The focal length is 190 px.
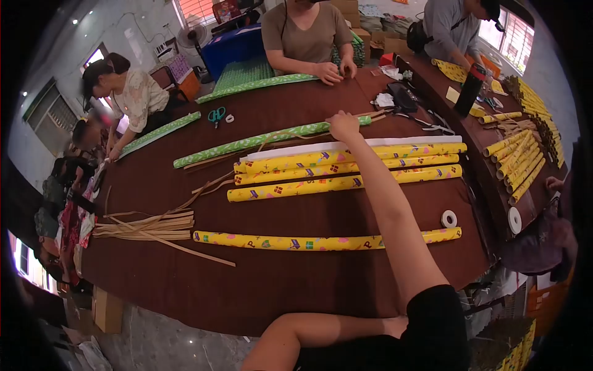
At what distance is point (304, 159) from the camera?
0.476m

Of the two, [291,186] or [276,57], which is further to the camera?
[276,57]

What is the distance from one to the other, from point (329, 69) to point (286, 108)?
0.250 m

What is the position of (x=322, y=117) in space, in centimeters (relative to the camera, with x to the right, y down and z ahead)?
(8.9, -23.7, 61.9)

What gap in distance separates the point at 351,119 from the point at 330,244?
32.5 centimetres

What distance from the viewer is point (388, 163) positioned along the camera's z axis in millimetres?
466

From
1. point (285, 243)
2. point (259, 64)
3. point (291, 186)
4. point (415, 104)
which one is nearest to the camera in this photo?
point (285, 243)

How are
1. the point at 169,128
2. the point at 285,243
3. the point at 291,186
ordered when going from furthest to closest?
the point at 169,128 → the point at 291,186 → the point at 285,243

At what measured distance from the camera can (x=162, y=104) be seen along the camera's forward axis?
817 millimetres

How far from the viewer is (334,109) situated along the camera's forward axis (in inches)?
25.07

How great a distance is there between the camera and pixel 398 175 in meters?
0.446

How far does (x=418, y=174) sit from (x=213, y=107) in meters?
0.840

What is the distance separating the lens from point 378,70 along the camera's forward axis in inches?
29.06

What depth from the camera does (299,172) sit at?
489mm

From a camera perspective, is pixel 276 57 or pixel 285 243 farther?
pixel 276 57

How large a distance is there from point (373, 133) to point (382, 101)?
231 mm

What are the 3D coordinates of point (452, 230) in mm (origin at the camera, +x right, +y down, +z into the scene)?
(394, 111, 346)

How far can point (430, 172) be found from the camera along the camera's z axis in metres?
0.435

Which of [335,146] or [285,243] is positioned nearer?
[285,243]

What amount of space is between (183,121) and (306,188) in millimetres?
675

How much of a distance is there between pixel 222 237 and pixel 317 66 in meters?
0.734

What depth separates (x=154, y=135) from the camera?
727 mm

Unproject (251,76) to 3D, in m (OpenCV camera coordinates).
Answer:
(-0.414, -1.017, 1.515)
